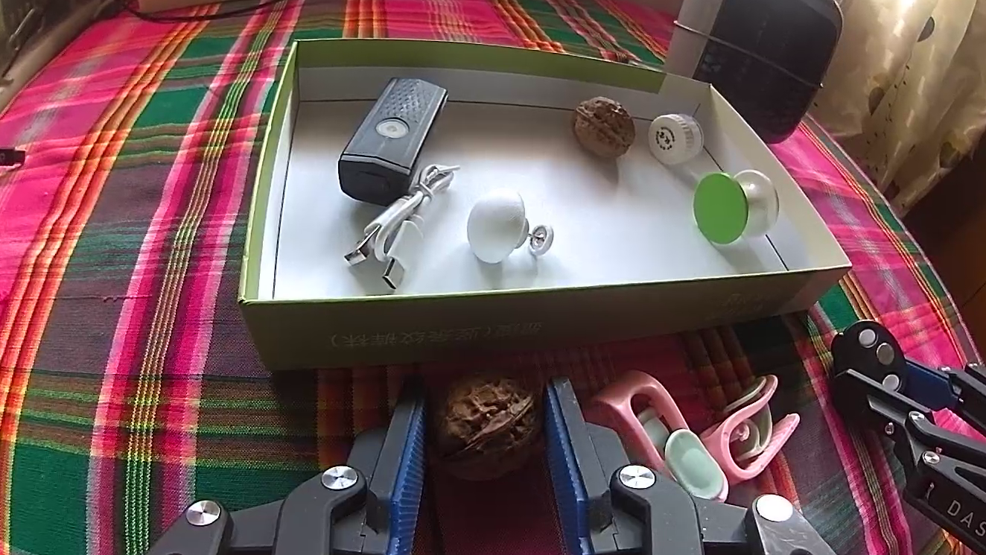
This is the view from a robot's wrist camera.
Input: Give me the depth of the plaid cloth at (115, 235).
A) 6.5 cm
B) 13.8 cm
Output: B
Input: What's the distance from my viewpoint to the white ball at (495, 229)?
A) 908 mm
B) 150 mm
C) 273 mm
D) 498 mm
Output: B
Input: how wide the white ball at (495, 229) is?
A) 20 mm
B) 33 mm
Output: A
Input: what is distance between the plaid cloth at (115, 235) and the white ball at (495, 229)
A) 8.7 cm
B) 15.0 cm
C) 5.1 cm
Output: B
